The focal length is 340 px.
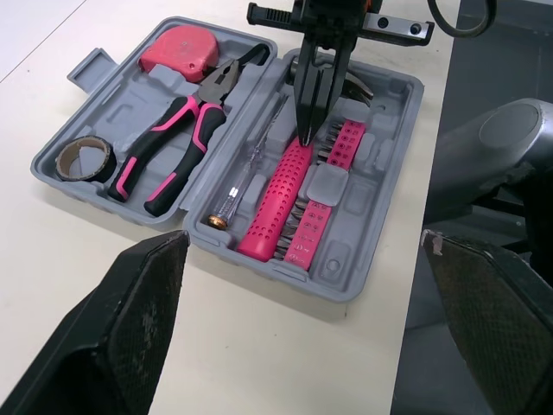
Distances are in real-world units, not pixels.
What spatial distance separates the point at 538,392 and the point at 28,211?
0.946ft

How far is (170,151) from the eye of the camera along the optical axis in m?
0.254

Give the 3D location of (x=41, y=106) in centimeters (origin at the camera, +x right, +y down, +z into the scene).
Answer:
(-20.5, -8.8, 28.9)

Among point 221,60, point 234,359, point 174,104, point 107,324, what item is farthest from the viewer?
point 221,60

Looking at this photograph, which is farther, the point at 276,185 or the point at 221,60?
the point at 221,60

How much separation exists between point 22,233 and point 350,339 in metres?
0.229

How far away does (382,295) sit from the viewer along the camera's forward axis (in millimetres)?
212

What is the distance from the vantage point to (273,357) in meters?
0.196

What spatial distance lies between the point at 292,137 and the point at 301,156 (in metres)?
0.023

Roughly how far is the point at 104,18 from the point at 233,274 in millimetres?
313

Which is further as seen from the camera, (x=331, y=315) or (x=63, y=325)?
(x=331, y=315)

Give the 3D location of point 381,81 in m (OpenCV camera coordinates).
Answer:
(0.083, -0.104, 0.277)

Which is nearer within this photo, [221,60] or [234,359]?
[234,359]

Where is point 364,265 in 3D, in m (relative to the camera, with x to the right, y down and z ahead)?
(0.051, 0.034, 0.207)

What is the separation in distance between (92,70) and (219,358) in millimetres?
243

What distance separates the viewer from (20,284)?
0.705ft

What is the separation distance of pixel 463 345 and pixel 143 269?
7.7 cm

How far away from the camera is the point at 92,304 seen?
0.061 meters

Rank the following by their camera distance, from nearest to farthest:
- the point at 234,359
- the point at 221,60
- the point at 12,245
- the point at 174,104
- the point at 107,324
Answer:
the point at 107,324 < the point at 234,359 < the point at 12,245 < the point at 174,104 < the point at 221,60

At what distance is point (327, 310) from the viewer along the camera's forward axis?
0.207 metres

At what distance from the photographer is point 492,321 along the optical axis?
7.1 cm

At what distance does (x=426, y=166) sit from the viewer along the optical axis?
25.8 cm

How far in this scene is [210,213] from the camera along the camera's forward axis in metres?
0.226
